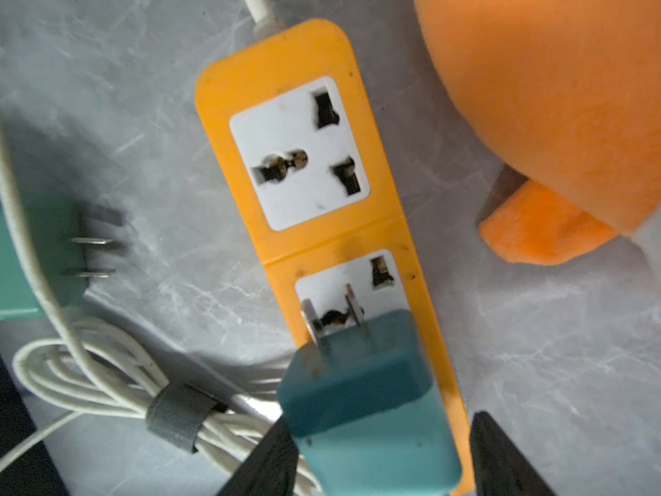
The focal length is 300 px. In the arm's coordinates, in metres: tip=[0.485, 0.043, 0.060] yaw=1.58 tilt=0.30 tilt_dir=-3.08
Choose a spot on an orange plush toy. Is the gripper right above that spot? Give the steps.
Orange plush toy: at (582, 115)
Going straight down, the gripper lands at: (377, 429)
Offset right in the image ≈ 0.047 m
Offset up in the image ≈ 0.086 m
Image right, in the arm's axes = (cos(yaw), sin(yaw)) = (cos(1.58), sin(1.58)) = (-0.009, 1.000)
Image up, in the arm's axes = (-sin(yaw), cos(yaw)) = (-1.000, -0.009)
Move = offset right * image right + offset up * image up = 0.047 * (-0.009, 1.000) + 0.086 * (-1.000, -0.009) = (-0.086, 0.046) m
Target = tip + move = (0.485, 0.043) + (-0.086, 0.046) = (0.399, 0.089) m
Distance to move = sqrt((-0.086)^2 + 0.046^2) = 0.098 m
Lined up (within 0.02 m)? 0.098 >= 0.02, so no
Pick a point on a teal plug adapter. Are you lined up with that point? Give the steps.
Teal plug adapter: at (369, 401)
Going straight down, the gripper lands at: (377, 429)
Offset right in the image ≈ -0.003 m
Offset up in the image ≈ 0.020 m
Image right, in the arm's axes = (cos(yaw), sin(yaw)) = (cos(1.58), sin(1.58)) = (-0.009, 1.000)
Image up, in the arm's axes = (-sin(yaw), cos(yaw)) = (-1.000, -0.009)
Move = offset right * image right + offset up * image up = -0.003 * (-0.009, 1.000) + 0.020 * (-1.000, -0.009) = (-0.020, -0.003) m
Target = tip + move = (0.485, 0.043) + (-0.020, -0.003) = (0.465, 0.040) m
Distance to move = sqrt((-0.020)^2 + (-0.003)^2) = 0.02022 m
Lined up (within 0.02 m)? 0.02022 >= 0.02, so no
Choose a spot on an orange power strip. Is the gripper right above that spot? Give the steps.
Orange power strip: at (277, 46)
Going straight down, the gripper lands at: (377, 429)
Offset right in the image ≈ -0.029 m
Offset up in the image ≈ 0.106 m
Image right, in the arm's axes = (cos(yaw), sin(yaw)) = (cos(1.58), sin(1.58)) = (-0.009, 1.000)
Image up, in the arm's axes = (-sin(yaw), cos(yaw)) = (-1.000, -0.009)
Move = offset right * image right + offset up * image up = -0.029 * (-0.009, 1.000) + 0.106 * (-1.000, -0.009) = (-0.106, -0.030) m
Target = tip + move = (0.485, 0.043) + (-0.106, -0.030) = (0.379, 0.013) m
Distance to move = sqrt((-0.106)^2 + (-0.030)^2) = 0.110 m
Lined up (within 0.02 m)? 0.110 >= 0.02, so no
